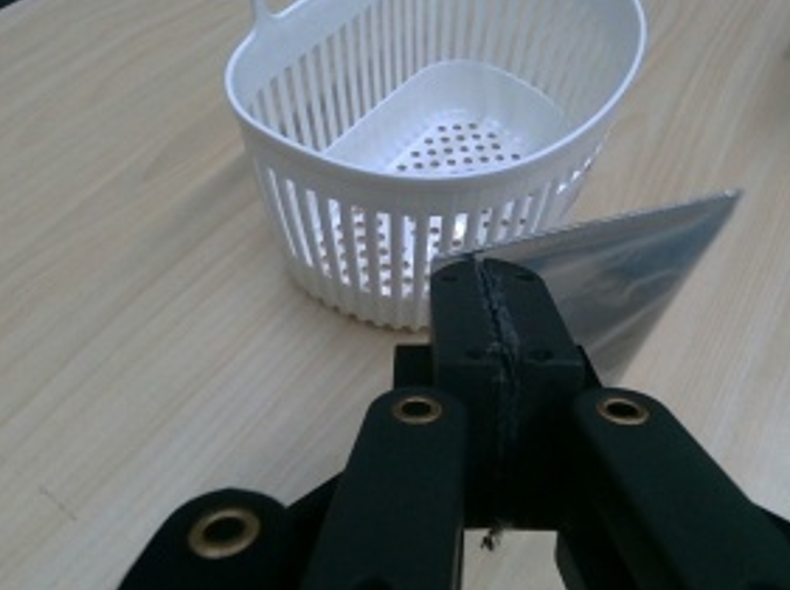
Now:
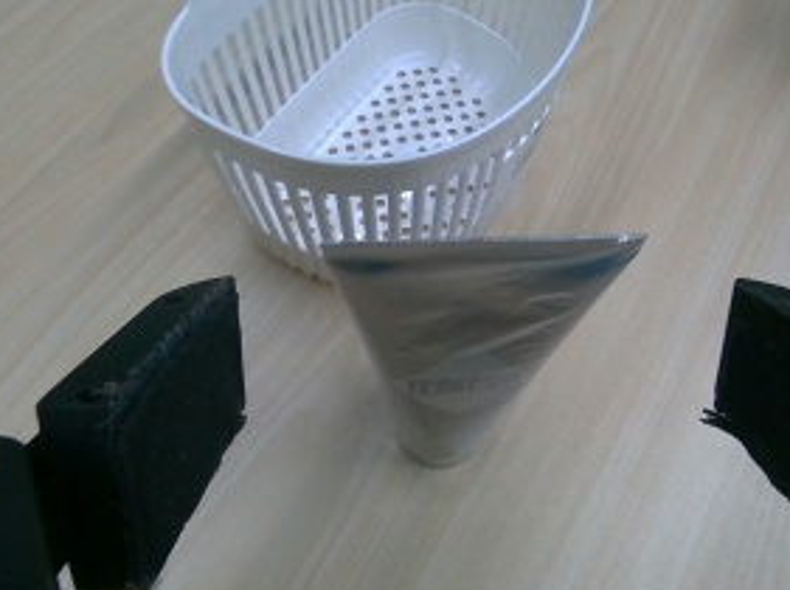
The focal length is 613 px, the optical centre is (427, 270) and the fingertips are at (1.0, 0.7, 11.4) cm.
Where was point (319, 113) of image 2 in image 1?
[361, 159]
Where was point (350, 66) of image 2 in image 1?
[393, 116]
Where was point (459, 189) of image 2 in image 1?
[511, 221]
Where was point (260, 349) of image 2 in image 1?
[291, 388]
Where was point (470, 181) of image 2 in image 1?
[523, 212]
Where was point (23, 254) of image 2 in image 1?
[56, 282]
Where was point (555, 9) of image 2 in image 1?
[598, 65]
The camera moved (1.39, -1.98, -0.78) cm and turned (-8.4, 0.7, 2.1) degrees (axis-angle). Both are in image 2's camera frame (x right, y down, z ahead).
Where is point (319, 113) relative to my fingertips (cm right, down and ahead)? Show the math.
Match in image 1: (361, 159)
Lens distortion: small
Without the rotation = (361, 159) rotated by (8.4, -0.7, -2.1) degrees = (345, 66)
Disparity in y = 66 - 113 = -47 px
Pixels from centre = 66 - 270 = -204 px
Depth = (focal length * move down - pixels from centre * move ahead) / disparity = (613 * (-1.98) - (-204) * (-0.78)) / (-47) = (-1213.74 - 159.12) / (-47) = -1372.86 / (-47) = 29.2 cm
Right of the camera = (x - centre x) * depth / focal length = (319 - 427) * 29.2 / 613 = -5.1 cm
Down from the camera = (y - centre y) * depth / focal length = (113 - 270) * 29.2 / 613 = -7.5 cm
Offset = (right, down, depth) - fingertips = (-5.1, -7.5, 29.2) - (1.0, 0.7, 11.4) = (-6.1, -8.2, 17.8) cm
Would closing now pinch that exact spot? no
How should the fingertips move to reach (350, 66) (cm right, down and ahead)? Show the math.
Match in image 1: (393, 116)
Lens distortion: small
Without the rotation = (393, 116) rotated by (8.4, -0.7, -2.1) degrees = (376, 17)
Disparity in y = 17 - 66 = -49 px
Pixels from centre = 17 - 270 = -253 px
Depth = (focal length * move down - pixels from centre * move ahead) / disparity = (613 * (-1.98) - (-253) * (-0.78)) / (-49) = (-1213.74 - 197.34) / (-49) = -1411.08 / (-49) = 28.8 cm
Right of the camera = (x - centre x) * depth / focal length = (350 - 427) * 28.8 / 613 = -3.6 cm
Down from the camera = (y - centre y) * depth / focal length = (66 - 270) * 28.8 / 613 = -9.6 cm
Offset = (right, down, depth) - fingertips = (-3.6, -9.6, 28.8) - (1.0, 0.7, 11.4) = (-4.6, -10.3, 17.4) cm
Would closing now pinch that exact spot? no
